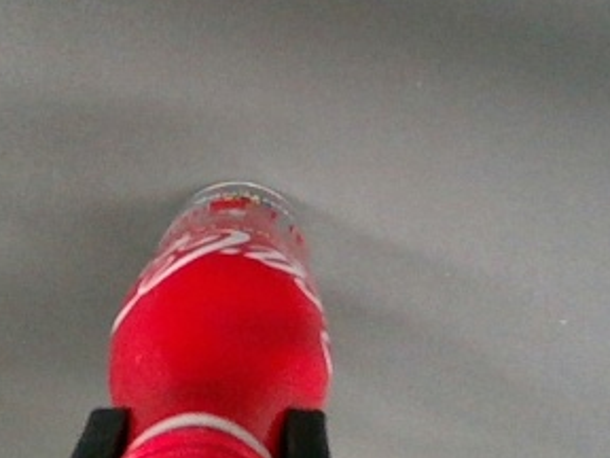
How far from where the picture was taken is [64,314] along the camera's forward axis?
0.961ft

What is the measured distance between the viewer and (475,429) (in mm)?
308

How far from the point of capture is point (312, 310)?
0.168 metres

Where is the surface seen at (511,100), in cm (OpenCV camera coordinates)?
(7.1, -4.4, 28.4)

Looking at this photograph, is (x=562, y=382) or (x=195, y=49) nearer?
(x=195, y=49)

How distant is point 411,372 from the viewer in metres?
0.303

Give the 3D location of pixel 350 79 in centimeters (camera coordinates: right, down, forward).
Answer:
(1.5, -5.2, 28.0)

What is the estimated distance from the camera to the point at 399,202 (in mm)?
290

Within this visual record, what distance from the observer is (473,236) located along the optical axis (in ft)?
0.963

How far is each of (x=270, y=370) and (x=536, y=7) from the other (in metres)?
0.186

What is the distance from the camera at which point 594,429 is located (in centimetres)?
31.0

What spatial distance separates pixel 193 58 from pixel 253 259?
127 mm

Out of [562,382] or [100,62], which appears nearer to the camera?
[100,62]

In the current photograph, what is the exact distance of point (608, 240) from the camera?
0.296 metres

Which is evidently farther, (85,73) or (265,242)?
(85,73)

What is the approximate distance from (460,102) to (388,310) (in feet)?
0.255

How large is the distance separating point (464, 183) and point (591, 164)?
0.146ft

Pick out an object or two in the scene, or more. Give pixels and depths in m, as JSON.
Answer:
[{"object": "coke bottle", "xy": [219, 325], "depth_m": 0.151}]
